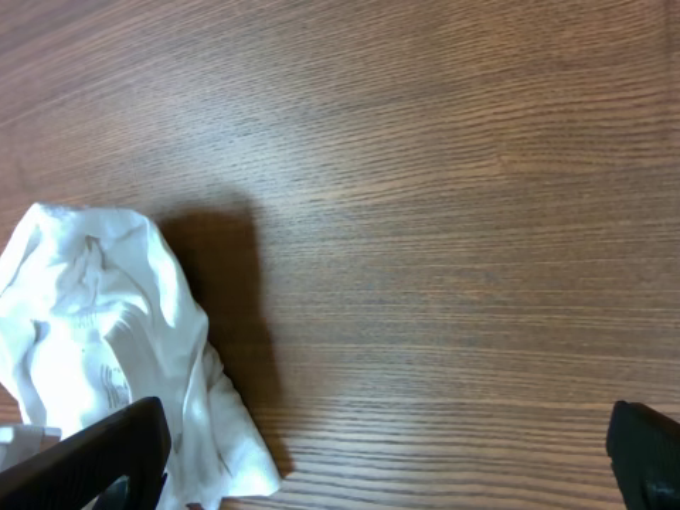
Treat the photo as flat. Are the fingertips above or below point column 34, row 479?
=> Above
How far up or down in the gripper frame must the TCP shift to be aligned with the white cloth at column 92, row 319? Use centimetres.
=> down by 6.3
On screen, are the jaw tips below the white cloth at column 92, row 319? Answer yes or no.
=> Yes
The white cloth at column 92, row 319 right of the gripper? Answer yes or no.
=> No
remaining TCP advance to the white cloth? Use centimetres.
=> 13.6
